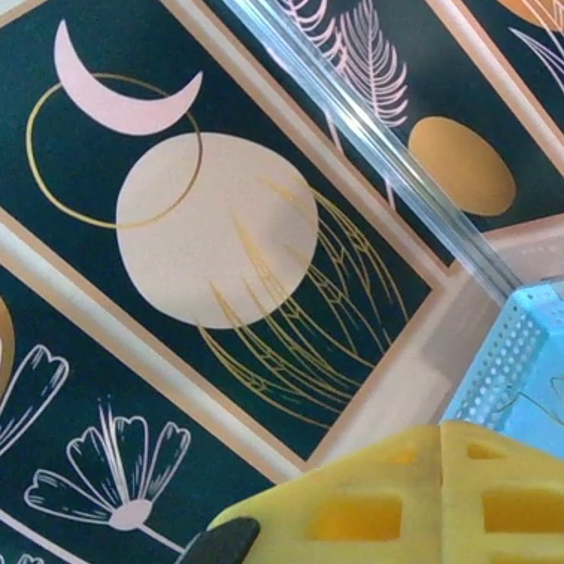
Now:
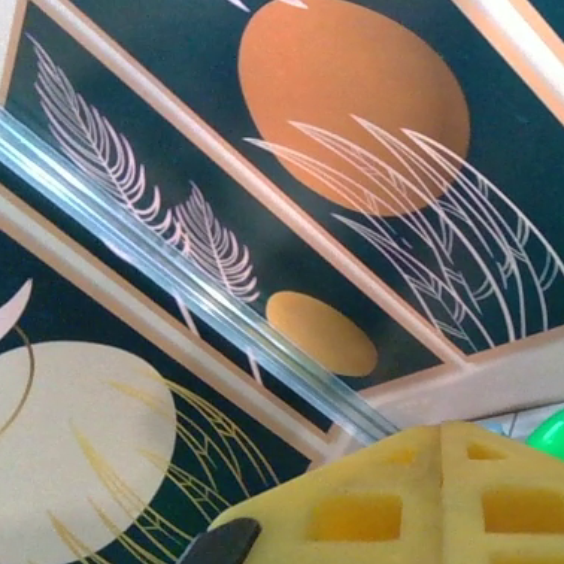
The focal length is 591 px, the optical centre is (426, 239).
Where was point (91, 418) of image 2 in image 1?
[247, 209]
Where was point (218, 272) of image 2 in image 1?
[369, 91]
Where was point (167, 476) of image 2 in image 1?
[308, 275]
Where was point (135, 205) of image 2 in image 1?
[298, 12]
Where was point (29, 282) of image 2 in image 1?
[200, 74]
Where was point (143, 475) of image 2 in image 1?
[288, 269]
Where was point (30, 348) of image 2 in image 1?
[199, 135]
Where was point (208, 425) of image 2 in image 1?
[345, 238]
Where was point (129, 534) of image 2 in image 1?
[273, 317]
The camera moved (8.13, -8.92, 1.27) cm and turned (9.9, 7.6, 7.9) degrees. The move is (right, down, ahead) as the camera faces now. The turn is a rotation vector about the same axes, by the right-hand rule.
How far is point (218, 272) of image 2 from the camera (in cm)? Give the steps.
Match in image 1: (369, 91)
Lens distortion: small
Without the rotation = (369, 91) rotated by (-9.9, -7.6, -7.9) degrees = (278, 208)
Shift in y = 208 - 272 = -64 px
Pixels from centre = 208 - 239 = -31 px
Depth = (focal length · move down - pixels from centre · move ahead) / shift = (591 · (-8.92) - (-31) · 1.27) / (-64) = (-5271.72 - (-39.37)) / (-64) = -5232.35 / (-64) = 81.8 cm
